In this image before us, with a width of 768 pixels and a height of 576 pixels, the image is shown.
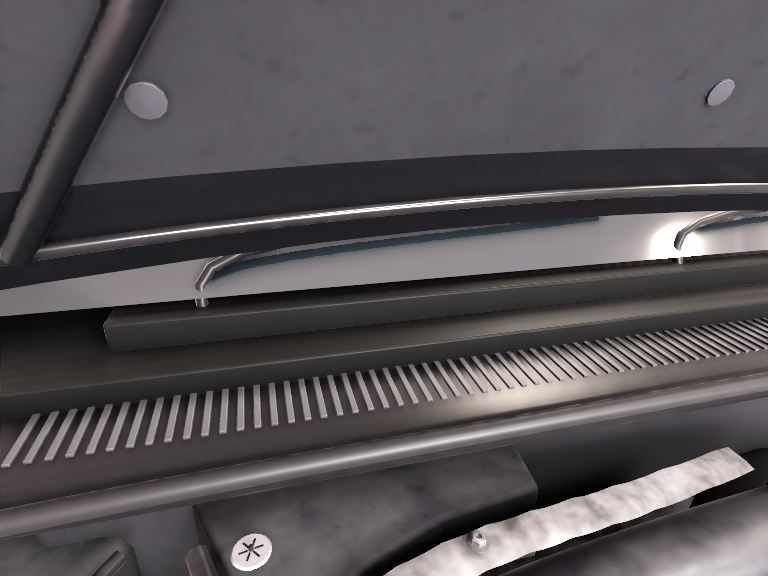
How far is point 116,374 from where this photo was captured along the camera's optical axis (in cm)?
41.5

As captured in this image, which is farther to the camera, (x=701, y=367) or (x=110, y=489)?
(x=701, y=367)

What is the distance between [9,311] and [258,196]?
272mm

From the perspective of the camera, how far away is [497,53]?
1.077ft

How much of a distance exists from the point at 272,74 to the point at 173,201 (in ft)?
0.40

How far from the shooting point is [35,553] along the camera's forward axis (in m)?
0.38

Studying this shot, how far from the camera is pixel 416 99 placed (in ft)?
1.11

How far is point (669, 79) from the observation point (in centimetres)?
38.7

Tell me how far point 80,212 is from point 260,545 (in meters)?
0.28

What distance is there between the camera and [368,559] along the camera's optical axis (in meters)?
0.36

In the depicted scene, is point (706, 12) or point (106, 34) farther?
point (706, 12)

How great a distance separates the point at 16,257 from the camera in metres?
0.32

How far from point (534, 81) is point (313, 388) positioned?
32.4 cm

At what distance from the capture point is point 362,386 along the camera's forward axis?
1.463 ft

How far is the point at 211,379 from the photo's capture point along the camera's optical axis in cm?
43.1

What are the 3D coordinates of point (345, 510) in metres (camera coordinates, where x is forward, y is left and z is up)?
(0.397, 0.033, -0.189)

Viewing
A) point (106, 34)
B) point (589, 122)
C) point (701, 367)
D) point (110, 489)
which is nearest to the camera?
point (106, 34)

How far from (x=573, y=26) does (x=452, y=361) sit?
31.6 cm

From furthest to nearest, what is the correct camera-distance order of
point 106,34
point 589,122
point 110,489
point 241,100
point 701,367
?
point 701,367, point 589,122, point 110,489, point 241,100, point 106,34

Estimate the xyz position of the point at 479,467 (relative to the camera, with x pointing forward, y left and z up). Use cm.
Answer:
(44.5, -9.1, -17.1)

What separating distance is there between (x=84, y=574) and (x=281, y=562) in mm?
163

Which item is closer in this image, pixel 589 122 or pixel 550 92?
pixel 550 92

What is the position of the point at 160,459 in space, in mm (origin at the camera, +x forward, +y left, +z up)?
(360, 172, -132)
